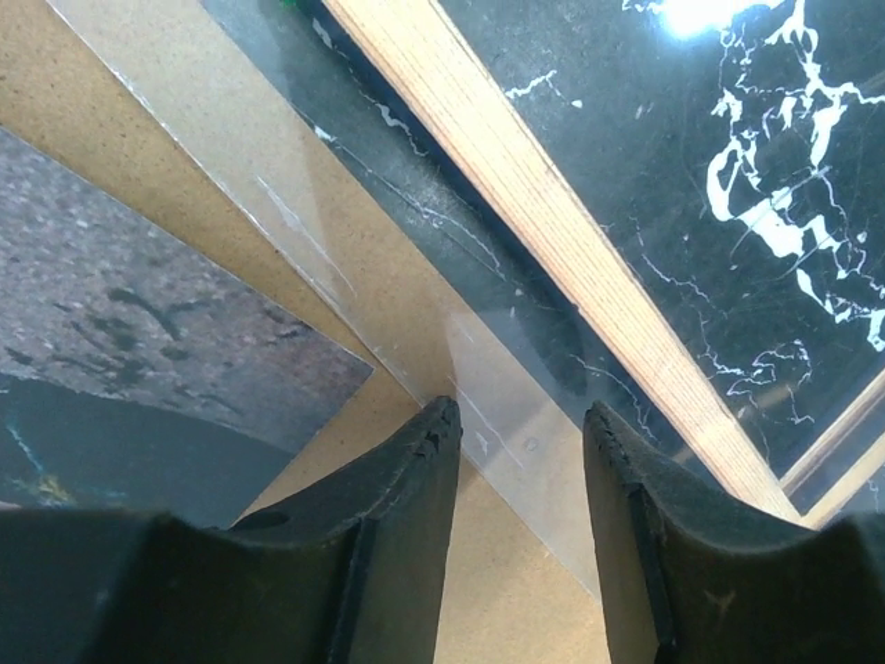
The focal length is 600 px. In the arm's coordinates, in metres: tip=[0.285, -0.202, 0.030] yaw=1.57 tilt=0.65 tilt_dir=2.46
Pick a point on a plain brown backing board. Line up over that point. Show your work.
Plain brown backing board: at (520, 614)
Where the gripper would land: (503, 392)
Gap right in the image ≈ 0.006 m
Gap up in the image ≈ -0.083 m
Image right, in the arm's axes = (cos(yaw), sin(yaw)) = (cos(1.57), sin(1.57)) = (0.001, 1.000)
Image up, in the arm's axes = (-sin(yaw), cos(yaw)) = (-1.000, 0.001)
Move = gap right * image right + gap up * image up = 0.006 * (0.001, 1.000) + (-0.083) * (-1.000, 0.001) = (0.083, 0.006) m
Goal = tip + move = (0.285, -0.202) + (0.083, 0.006) = (0.368, -0.196) m
Length of the move = sqrt(0.083^2 + 0.006^2) = 0.083 m
Lined up already (within 0.02 m)? 0.083 >= 0.02, so no
